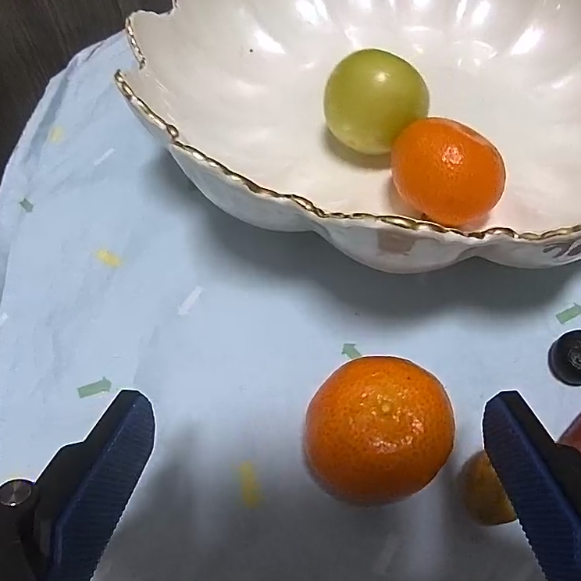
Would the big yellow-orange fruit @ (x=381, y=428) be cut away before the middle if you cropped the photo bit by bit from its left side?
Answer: No
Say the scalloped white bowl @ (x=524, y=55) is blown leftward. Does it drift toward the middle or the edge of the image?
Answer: The middle
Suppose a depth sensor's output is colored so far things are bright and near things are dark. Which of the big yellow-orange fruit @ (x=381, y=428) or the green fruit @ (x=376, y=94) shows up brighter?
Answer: The green fruit
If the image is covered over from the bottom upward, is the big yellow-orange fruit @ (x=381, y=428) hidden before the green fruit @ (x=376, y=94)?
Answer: Yes
